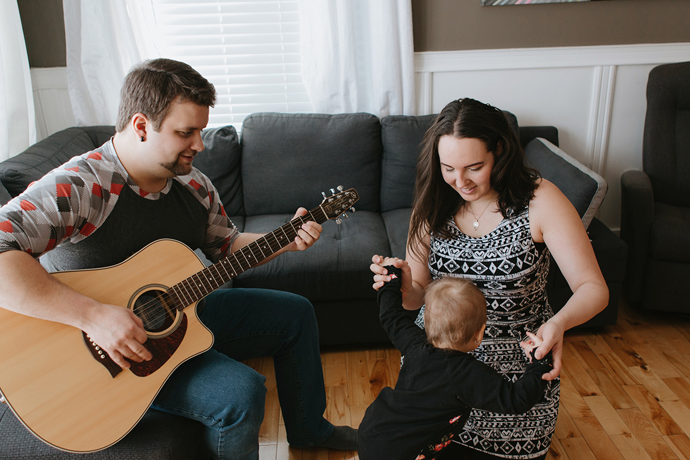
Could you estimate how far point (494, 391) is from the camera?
3.75 feet

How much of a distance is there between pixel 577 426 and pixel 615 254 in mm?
737

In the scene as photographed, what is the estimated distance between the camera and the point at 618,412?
5.95ft

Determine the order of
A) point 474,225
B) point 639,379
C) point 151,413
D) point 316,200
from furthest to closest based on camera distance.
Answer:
1. point 316,200
2. point 639,379
3. point 474,225
4. point 151,413

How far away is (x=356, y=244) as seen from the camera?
6.96ft

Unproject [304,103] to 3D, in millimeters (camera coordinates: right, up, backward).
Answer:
(-219, 674, -2849)

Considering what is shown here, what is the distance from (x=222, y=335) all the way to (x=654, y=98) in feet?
7.51

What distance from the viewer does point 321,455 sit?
5.46 feet

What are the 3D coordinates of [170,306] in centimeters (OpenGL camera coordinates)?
(-43, -19, -129)

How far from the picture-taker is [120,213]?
51.7 inches

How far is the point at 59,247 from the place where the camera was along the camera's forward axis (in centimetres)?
131

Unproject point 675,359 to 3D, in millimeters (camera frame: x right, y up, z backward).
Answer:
(1307, -514, -2101)

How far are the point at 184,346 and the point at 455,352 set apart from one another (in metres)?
0.64

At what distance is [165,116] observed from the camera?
1275 mm

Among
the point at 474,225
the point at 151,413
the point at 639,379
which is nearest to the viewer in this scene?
the point at 151,413

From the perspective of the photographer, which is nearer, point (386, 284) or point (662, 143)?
point (386, 284)

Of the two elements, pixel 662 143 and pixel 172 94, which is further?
pixel 662 143

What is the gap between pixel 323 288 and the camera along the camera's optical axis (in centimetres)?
205

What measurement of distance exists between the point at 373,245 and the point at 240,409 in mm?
1023

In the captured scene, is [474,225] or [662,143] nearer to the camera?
[474,225]

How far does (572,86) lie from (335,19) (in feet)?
4.12

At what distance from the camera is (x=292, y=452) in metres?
1.68

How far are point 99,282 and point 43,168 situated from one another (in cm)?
95
